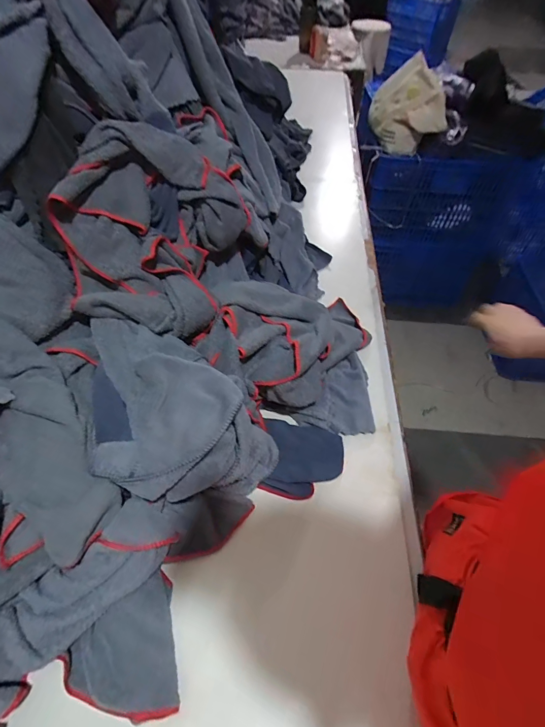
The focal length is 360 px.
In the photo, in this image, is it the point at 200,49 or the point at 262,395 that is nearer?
the point at 262,395

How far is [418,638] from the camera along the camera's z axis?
358 mm

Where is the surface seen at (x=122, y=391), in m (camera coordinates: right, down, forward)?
(-0.196, 0.037, 0.464)

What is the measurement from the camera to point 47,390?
442 millimetres

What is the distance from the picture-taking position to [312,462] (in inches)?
21.21

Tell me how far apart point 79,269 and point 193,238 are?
0.592ft

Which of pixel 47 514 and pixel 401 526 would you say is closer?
pixel 47 514

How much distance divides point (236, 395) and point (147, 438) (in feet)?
0.389

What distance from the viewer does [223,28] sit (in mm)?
1647

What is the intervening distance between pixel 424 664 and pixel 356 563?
0.470 feet

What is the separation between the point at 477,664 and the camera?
10.68 inches

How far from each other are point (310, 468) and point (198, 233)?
0.416 m

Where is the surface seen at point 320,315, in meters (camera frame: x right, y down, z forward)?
(0.078, -0.078, 0.583)

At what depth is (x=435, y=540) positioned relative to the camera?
467mm

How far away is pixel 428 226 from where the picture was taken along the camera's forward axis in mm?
1418

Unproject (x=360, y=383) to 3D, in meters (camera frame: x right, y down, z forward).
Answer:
(0.154, 0.034, 0.624)

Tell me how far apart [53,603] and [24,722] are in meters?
0.119

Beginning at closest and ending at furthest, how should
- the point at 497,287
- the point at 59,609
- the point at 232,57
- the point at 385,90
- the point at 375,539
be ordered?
the point at 59,609 < the point at 375,539 < the point at 232,57 < the point at 385,90 < the point at 497,287

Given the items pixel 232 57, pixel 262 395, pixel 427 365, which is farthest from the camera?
pixel 427 365

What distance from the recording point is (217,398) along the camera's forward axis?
453 millimetres

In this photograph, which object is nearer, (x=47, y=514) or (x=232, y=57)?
(x=47, y=514)

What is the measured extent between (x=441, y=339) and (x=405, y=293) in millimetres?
280

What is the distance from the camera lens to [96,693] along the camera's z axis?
0.386 metres
